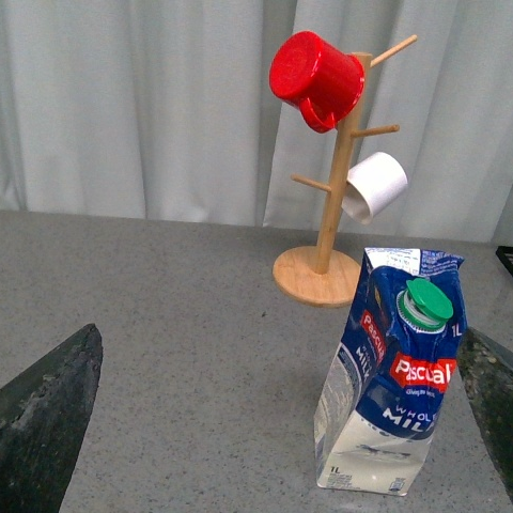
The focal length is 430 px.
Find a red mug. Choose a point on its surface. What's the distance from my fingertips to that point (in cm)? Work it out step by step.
Where the fingertips would meet: pixel (280, 340), depth ≈ 10.2 cm
Red mug: pixel (314, 77), depth ≈ 39.2 cm
Forward = object depth - fingertip depth = 39.2 - 10.2 = 29.0 cm
Right of the fingertips ≈ 6.2 cm
Down from the fingertips ≈ -19.0 cm
Straight-line distance = sqrt(forward^2 + right^2 + down^2) = sqrt(29.0^2 + 6.2^2 + (-19.0)^2) = 35.2 cm
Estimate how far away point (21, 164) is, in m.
0.691
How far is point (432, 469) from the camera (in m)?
0.376
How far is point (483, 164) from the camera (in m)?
0.643
